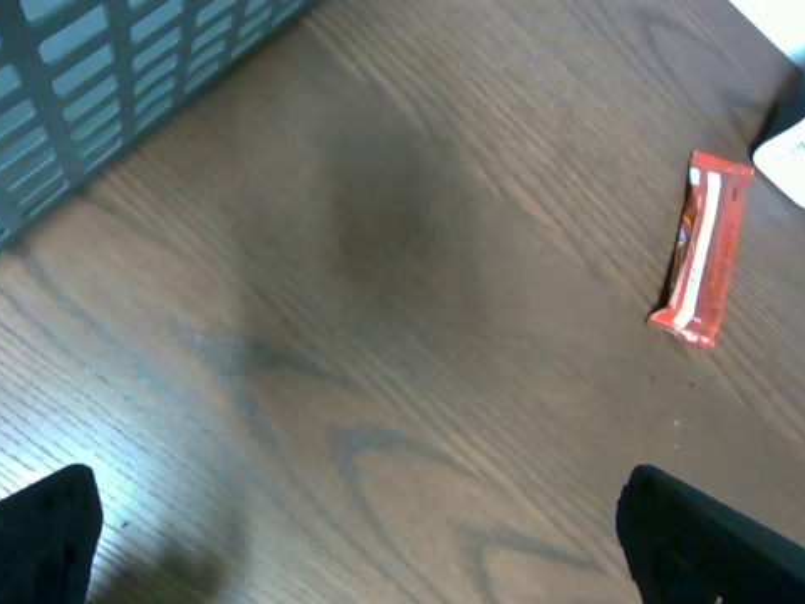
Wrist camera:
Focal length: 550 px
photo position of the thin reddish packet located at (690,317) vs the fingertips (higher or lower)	higher
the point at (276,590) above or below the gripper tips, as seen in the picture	below
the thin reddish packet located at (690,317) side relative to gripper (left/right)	right
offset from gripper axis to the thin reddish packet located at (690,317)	right by 271 mm and down by 132 mm
